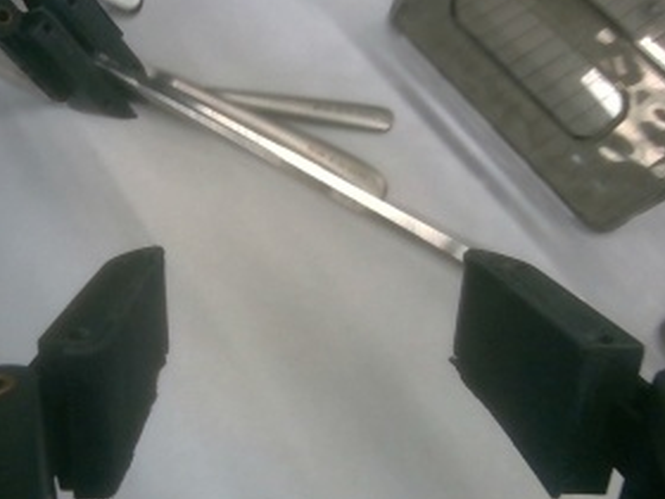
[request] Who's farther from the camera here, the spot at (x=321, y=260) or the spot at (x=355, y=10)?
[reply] the spot at (x=355, y=10)
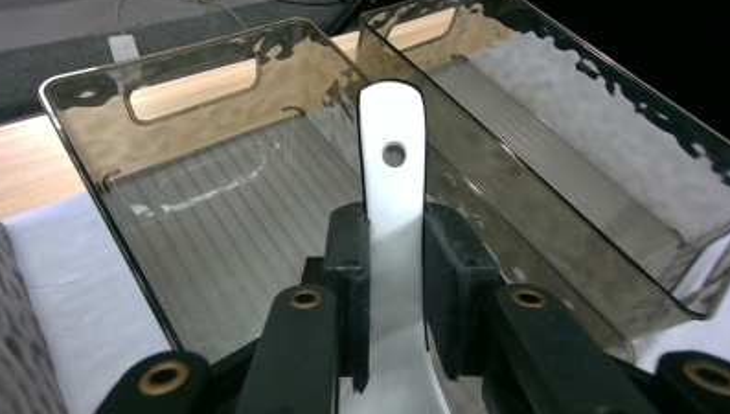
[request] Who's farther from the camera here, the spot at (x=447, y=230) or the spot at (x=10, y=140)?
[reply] the spot at (x=10, y=140)
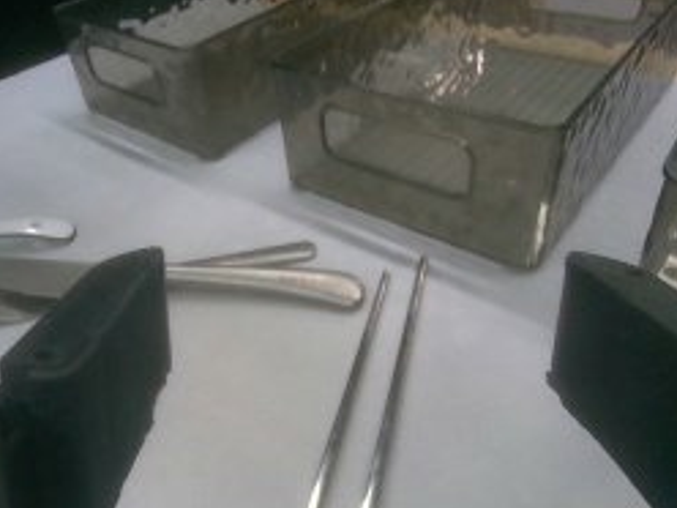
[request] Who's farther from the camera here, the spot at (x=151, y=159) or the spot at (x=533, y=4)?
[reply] the spot at (x=533, y=4)
